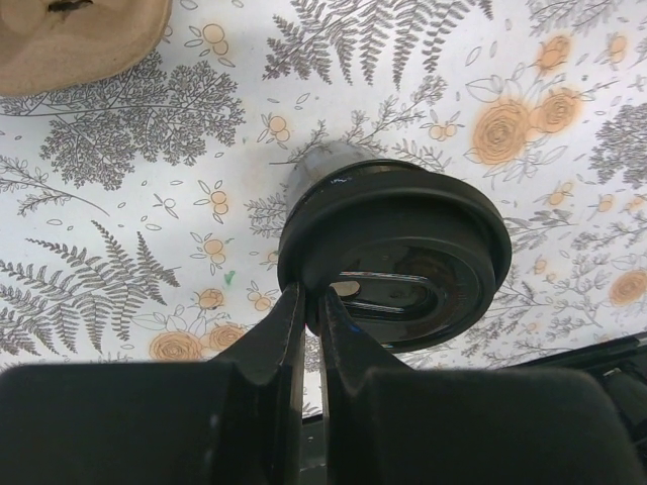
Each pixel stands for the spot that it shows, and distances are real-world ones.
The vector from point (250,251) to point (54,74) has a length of 15.7 cm.
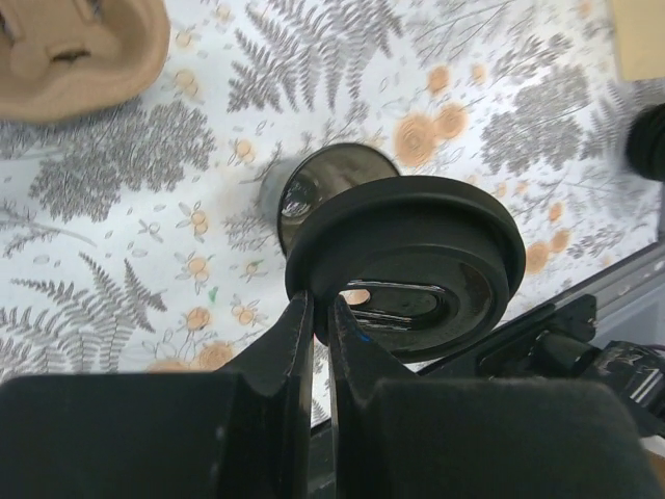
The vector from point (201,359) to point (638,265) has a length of 59.1 cm.
